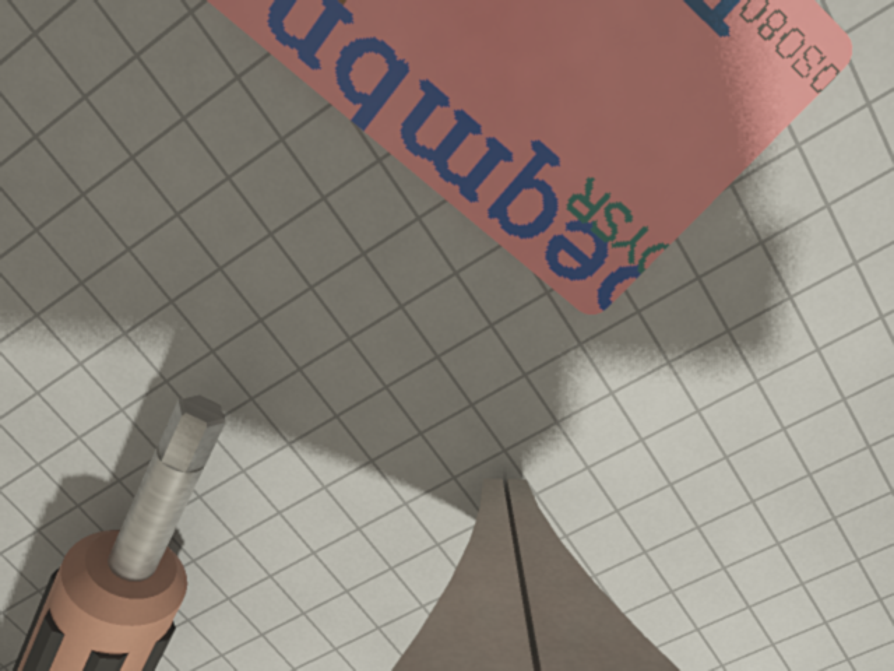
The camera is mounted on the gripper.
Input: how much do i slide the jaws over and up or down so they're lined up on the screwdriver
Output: left 6.5 centimetres, then down 0.7 centimetres
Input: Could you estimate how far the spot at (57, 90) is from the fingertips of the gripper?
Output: about 9.9 centimetres
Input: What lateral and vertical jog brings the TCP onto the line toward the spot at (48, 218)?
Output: left 7.5 centimetres, then up 5.1 centimetres
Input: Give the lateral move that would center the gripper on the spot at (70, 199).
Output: left 7.1 centimetres
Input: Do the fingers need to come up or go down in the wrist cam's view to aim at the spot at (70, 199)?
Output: up
